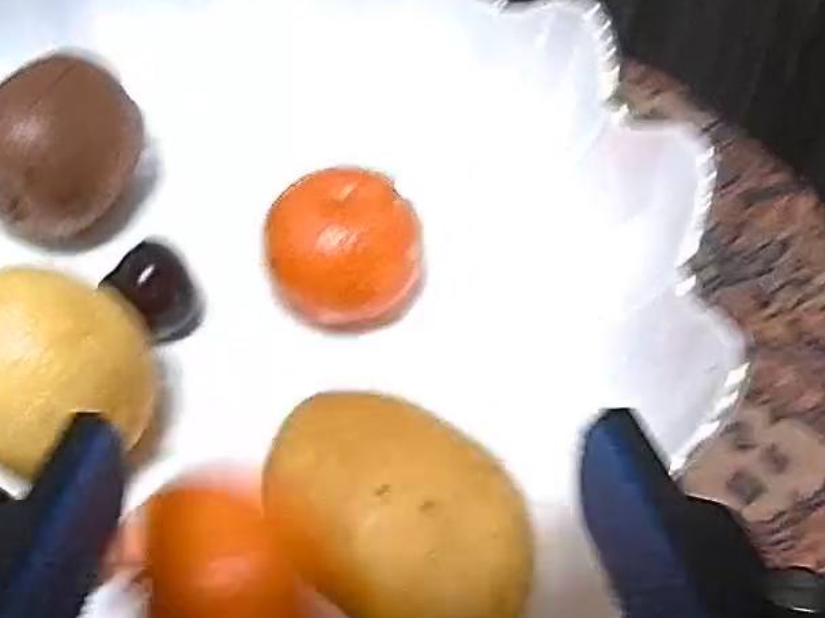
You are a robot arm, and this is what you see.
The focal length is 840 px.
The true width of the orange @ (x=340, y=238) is 0.042 metres.
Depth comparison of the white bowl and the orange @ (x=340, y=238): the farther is the white bowl.
